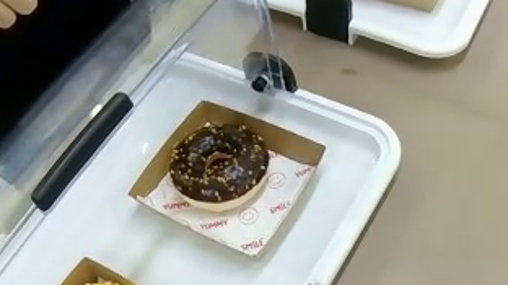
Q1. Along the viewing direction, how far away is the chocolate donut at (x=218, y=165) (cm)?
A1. Approximately 53.3 cm

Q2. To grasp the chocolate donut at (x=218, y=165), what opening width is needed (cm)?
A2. Approximately 8.9 cm

